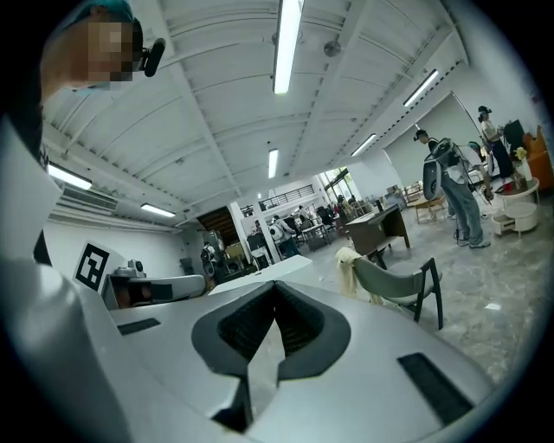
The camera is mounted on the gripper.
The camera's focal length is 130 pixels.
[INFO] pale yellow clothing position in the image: (348, 271)
